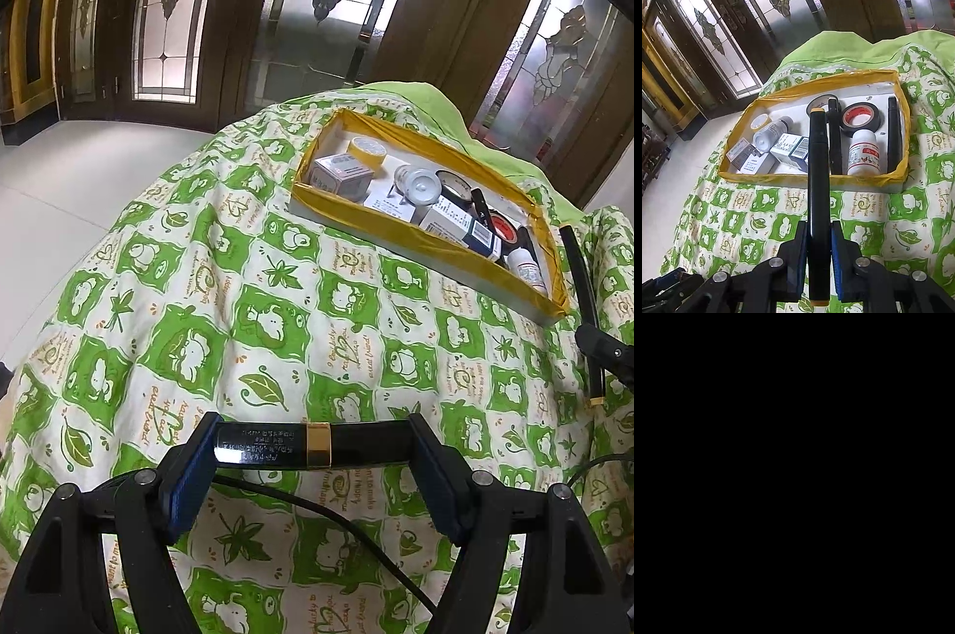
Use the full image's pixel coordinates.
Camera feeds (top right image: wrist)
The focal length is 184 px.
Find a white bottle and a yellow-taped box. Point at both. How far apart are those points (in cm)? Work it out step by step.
White bottle: at (863, 156), depth ≈ 18.6 cm
Yellow-taped box: at (790, 179), depth ≈ 21.5 cm
Gap in the image plane ≈ 8.4 cm
Depth gap = 21.5 − 18.6 = 2.9 cm
Total distance = √(gap in the image plane² + depth gap²) = √(8.4² + 2.9²) = 8.9 cm
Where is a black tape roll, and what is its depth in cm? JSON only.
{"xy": [860, 117], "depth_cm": 26.7}
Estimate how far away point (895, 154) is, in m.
0.197
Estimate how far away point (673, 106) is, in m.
1.927
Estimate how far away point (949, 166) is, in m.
0.166
